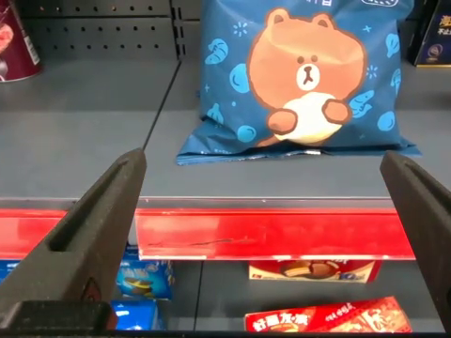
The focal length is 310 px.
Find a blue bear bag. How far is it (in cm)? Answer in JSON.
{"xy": [300, 80], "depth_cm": 22.5}
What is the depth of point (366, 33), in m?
0.23
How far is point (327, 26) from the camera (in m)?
0.22
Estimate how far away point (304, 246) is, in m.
0.24
